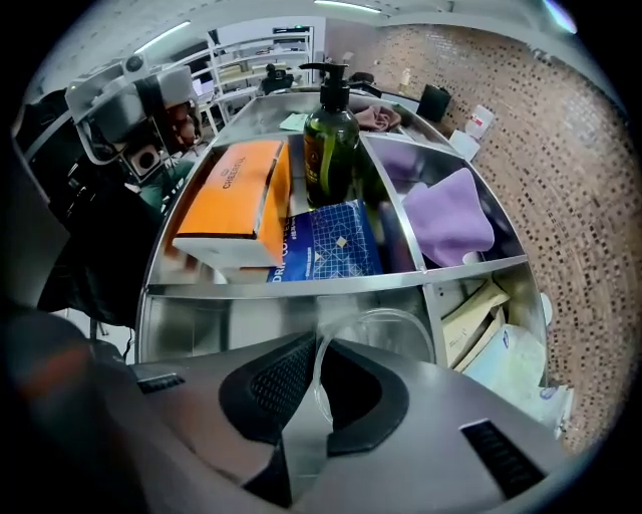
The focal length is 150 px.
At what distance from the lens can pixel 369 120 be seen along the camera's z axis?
34.1 centimetres
